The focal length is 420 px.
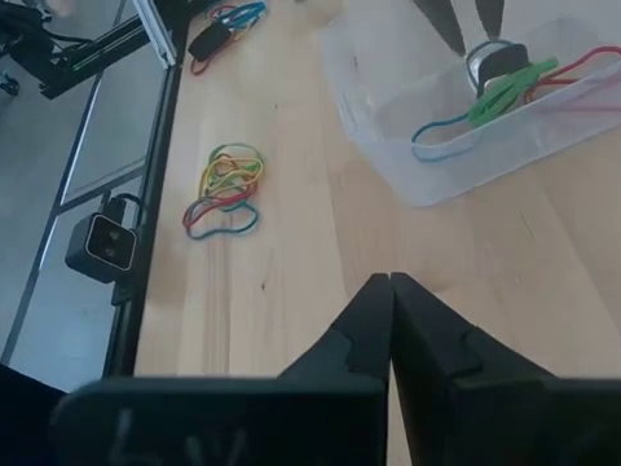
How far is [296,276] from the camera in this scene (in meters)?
0.308

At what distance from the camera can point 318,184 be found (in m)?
0.344

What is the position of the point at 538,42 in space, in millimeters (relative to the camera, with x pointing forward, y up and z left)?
(306, 147, -175)

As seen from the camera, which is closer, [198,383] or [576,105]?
[198,383]

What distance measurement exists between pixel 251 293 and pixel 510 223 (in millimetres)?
188

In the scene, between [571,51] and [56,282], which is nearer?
[571,51]

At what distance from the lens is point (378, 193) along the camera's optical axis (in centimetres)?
31.0

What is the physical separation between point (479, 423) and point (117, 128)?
258.0cm

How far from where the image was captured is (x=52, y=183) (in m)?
2.349

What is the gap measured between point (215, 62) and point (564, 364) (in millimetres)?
504

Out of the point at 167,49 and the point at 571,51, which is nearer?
the point at 571,51

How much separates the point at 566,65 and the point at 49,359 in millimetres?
1848

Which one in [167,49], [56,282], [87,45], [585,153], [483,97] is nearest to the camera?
[585,153]

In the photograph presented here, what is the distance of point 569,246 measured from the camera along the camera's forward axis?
8.83 inches

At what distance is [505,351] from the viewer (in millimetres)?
65

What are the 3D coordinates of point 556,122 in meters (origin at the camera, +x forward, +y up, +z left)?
(0.261, 0.073, -0.162)

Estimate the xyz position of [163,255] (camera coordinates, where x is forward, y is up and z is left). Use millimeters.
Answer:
(393, -20, 132)

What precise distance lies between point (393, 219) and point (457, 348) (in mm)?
230

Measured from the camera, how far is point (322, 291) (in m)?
0.290

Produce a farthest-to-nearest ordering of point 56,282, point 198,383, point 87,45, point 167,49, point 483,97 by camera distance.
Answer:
point 56,282, point 87,45, point 167,49, point 483,97, point 198,383

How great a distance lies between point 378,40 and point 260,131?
14.4 cm

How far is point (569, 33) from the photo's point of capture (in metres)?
0.296

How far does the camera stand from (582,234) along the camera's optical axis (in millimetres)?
224
